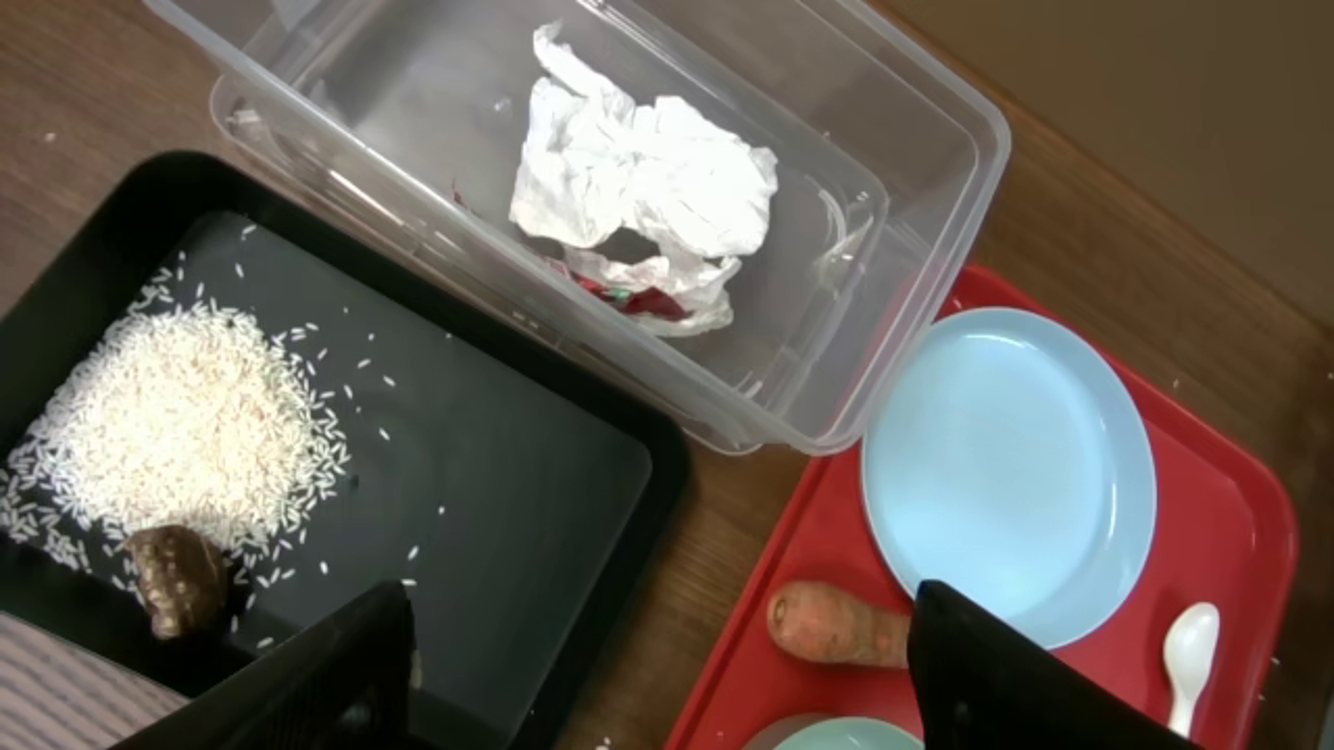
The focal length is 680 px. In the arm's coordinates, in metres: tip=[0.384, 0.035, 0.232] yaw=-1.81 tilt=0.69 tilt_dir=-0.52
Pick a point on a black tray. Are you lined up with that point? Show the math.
Black tray: at (524, 490)
Going straight down, the gripper lands at: (554, 543)
Offset right in the picture ≈ -0.015 m
Offset up in the picture ≈ 0.025 m
Picture right, in the arm's axes = (cos(yaw), sin(yaw)) = (cos(-1.81), sin(-1.81)) = (-0.237, -0.972)
Picture up, in the arm's axes = (-sin(yaw), cos(yaw)) = (0.972, -0.237)
Move = offset right · picture right + offset up · picture up = -0.015 · (-0.237, -0.972) + 0.025 · (0.972, -0.237) = (0.028, 0.009) m
New position = tip + move = (0.384, 0.035) + (0.028, 0.009) = (0.412, 0.044) m
Length of the move = √(0.028² + 0.009²) = 0.029 m
Lined up (within 0.02 m)? 0.029 ≥ 0.02, so no
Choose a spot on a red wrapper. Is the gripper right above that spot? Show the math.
Red wrapper: at (657, 303)
Going straight down, the gripper lands at: (554, 543)
Offset right in the picture ≈ 0.032 m
Offset up in the picture ≈ 0.096 m
Picture right, in the arm's axes = (cos(yaw), sin(yaw)) = (cos(-1.81), sin(-1.81)) = (-0.237, -0.972)
Picture up, in the arm's axes = (-sin(yaw), cos(yaw)) = (0.972, -0.237)
Move = offset right · picture right + offset up · picture up = 0.032 · (-0.237, -0.972) + 0.096 · (0.972, -0.237) = (0.086, -0.054) m
New position = tip + move = (0.384, 0.035) + (0.086, -0.054) = (0.470, -0.019) m
Length of the move = √(0.086² + (-0.054)²) = 0.102 m
Lined up (within 0.02 m)? 0.102 ≥ 0.02, so no
